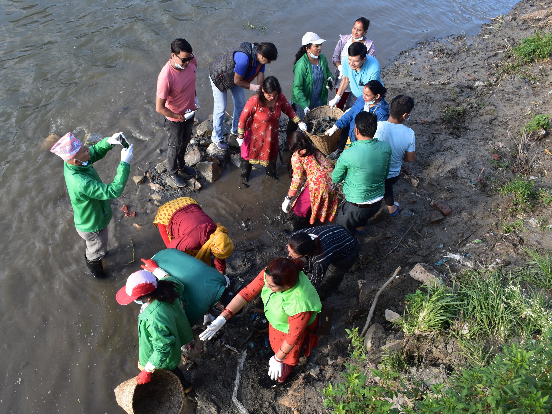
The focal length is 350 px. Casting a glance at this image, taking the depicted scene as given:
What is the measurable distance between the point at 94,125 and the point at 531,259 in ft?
23.4

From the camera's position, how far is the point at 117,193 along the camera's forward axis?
344 centimetres

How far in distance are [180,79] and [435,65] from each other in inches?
276

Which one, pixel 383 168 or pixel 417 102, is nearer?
pixel 383 168

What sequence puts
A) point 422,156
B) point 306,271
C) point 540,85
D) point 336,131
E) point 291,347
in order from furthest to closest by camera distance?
point 540,85
point 422,156
point 336,131
point 306,271
point 291,347

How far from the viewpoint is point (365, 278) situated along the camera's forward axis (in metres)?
4.29

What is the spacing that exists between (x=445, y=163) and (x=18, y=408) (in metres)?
6.26

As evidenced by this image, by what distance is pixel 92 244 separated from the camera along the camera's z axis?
403cm

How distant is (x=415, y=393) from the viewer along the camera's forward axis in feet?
8.18

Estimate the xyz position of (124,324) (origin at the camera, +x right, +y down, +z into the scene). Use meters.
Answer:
(-1.76, 1.36, 4.02)

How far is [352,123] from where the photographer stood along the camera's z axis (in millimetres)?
4571

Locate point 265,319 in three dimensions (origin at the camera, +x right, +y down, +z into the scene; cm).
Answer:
(-12, 124, 386)

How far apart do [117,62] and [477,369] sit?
8.64 meters

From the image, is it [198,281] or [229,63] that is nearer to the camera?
[198,281]

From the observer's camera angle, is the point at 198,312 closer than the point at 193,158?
Yes

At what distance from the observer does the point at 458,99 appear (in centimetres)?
722

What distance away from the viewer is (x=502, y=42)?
9425 mm

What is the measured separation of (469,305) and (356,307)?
118 cm

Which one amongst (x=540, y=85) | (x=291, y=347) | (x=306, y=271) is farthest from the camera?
(x=540, y=85)

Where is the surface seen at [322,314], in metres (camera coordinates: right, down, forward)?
(0.42, 0.98, 3.21)

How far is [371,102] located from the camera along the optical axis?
14.6 feet

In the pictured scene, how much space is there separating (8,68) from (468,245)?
30.7ft

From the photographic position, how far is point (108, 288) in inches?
171
